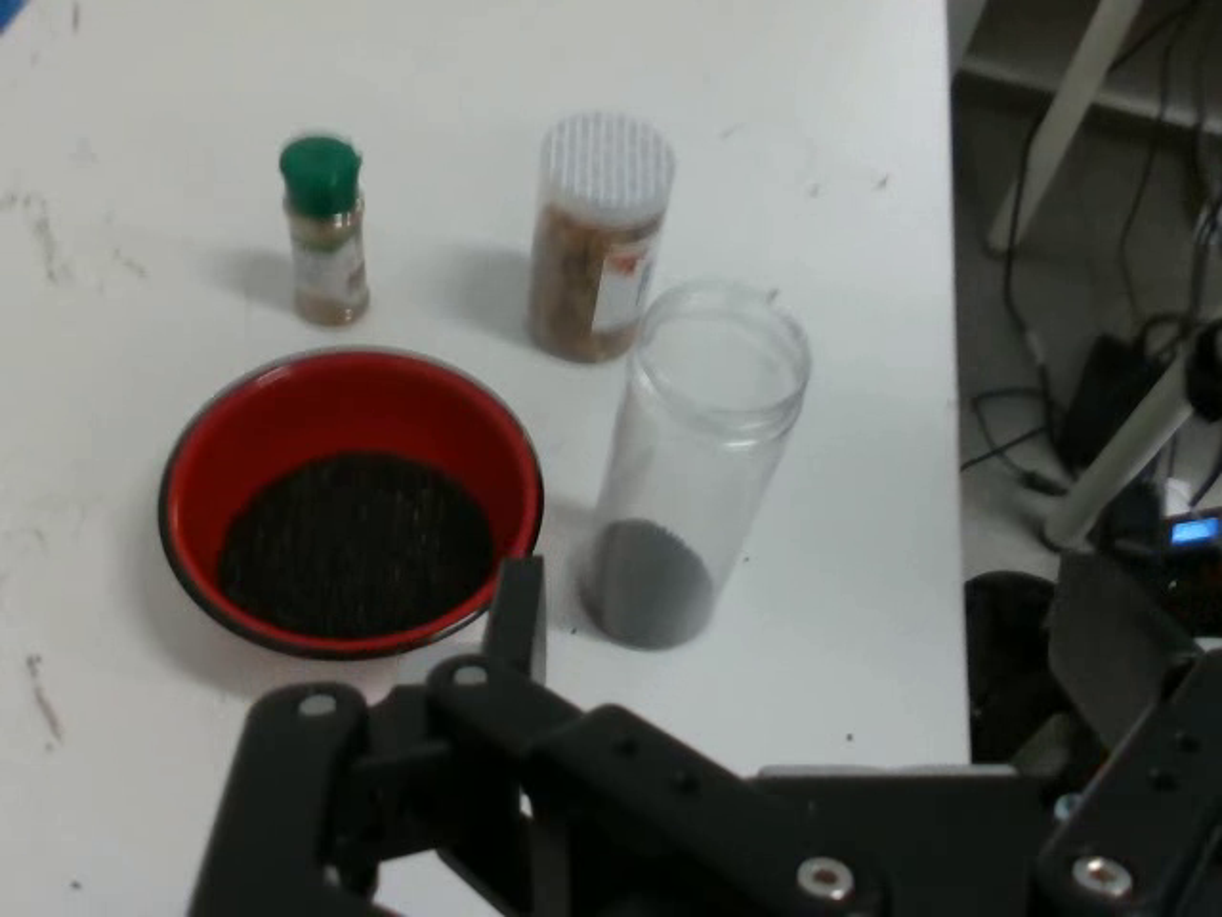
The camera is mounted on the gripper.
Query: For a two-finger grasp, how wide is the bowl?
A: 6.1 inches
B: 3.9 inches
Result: A
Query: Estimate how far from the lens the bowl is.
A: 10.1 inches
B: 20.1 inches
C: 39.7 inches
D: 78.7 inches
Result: B
